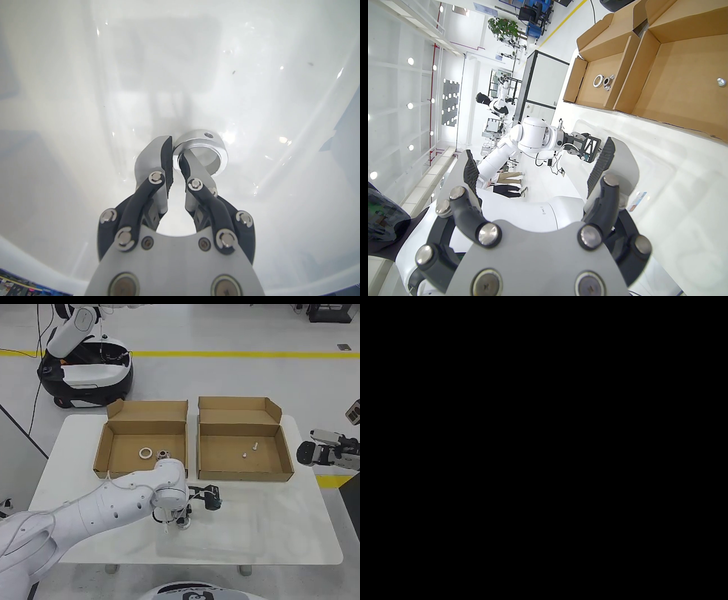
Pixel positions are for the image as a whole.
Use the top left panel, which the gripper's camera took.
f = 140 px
1. distance from camera to the surface at 218,71?
roughly 3.6 inches
2. distance from camera to the metal collar @ 201,139?
roughly 4.4 inches
3. distance from camera to the white table @ 253,84?
roughly 3.7 inches
